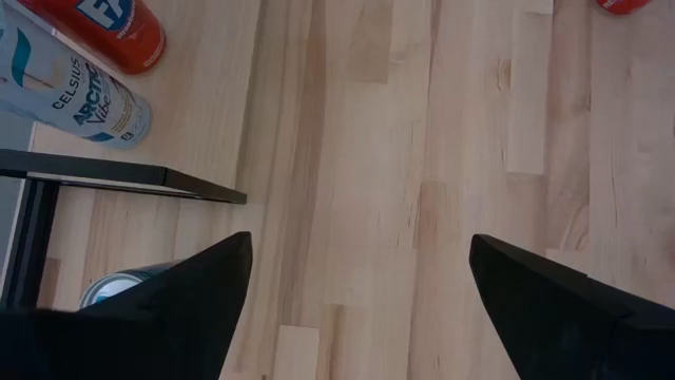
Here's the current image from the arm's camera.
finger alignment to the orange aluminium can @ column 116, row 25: Left: 19 cm and up: 9 cm.
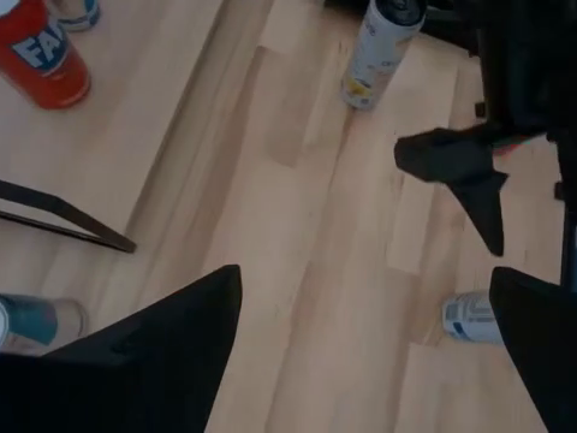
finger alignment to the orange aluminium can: Left: 26 cm and up: 9 cm.
